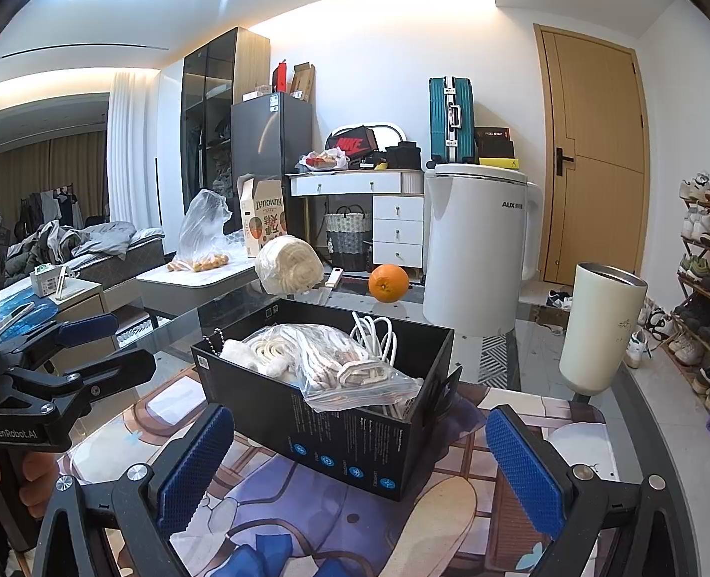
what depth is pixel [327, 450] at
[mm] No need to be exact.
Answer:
171 mm
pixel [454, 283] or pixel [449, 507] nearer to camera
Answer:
Pixel [449, 507]
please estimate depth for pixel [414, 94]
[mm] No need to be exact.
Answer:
2017 mm
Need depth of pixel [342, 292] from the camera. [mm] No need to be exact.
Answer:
549 mm
